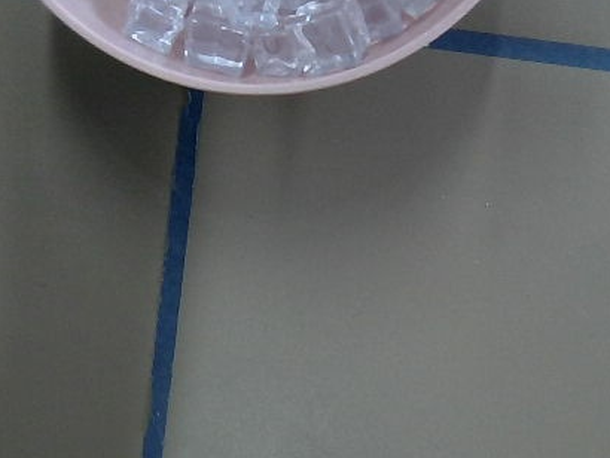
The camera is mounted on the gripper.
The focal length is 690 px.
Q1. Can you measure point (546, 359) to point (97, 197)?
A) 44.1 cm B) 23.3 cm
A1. B

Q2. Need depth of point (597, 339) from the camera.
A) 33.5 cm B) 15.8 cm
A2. A

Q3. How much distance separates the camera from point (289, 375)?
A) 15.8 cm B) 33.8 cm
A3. B

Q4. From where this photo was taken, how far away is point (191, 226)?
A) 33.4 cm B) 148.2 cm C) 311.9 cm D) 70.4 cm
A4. A

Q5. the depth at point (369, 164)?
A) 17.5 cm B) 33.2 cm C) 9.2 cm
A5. B

